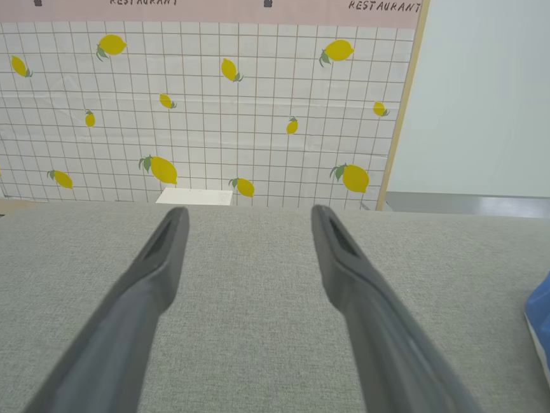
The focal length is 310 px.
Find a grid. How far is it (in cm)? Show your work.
Pixel: (220, 136)
Edges: (178, 186), (182, 23)
Size in pixels = sqrt((182 - 178)^2 + (186 - 23)^2) = 163 px
True size: about 46.2 cm
Distance = focal length * true size / size in pixels = 310 * 46.2 / 163 = 87.9 cm
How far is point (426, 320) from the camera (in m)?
0.26
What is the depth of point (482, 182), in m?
1.09
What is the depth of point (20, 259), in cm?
34.3
